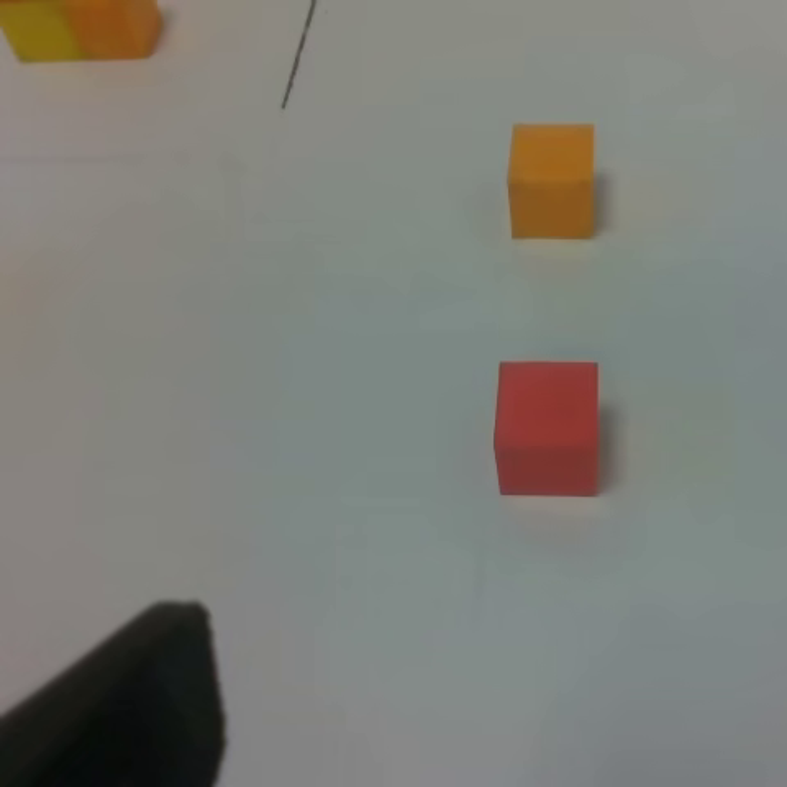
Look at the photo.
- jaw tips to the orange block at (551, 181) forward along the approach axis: 380 mm
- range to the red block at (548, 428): 388 mm
